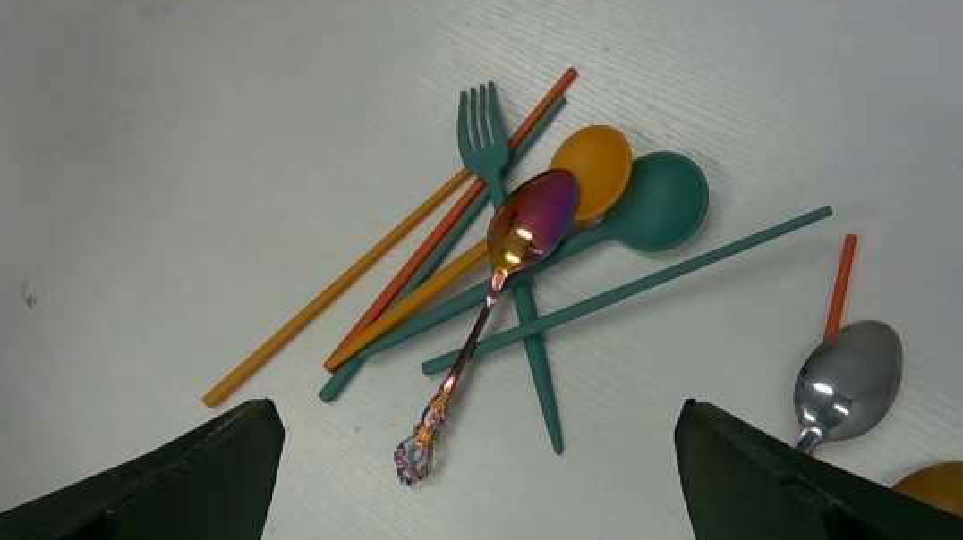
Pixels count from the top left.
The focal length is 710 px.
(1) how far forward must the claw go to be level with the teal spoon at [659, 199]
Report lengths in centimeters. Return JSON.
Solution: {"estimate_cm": 14.9}
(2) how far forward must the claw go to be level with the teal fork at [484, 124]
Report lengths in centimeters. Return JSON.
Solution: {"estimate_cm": 20.3}
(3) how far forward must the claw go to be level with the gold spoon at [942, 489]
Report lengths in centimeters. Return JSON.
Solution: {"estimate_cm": 4.3}
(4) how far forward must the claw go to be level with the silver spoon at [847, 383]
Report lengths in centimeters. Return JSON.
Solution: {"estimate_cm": 7.8}
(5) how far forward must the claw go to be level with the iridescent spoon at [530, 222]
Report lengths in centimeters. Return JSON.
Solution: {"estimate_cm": 15.1}
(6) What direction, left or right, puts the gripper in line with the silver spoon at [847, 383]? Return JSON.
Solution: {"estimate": "right"}
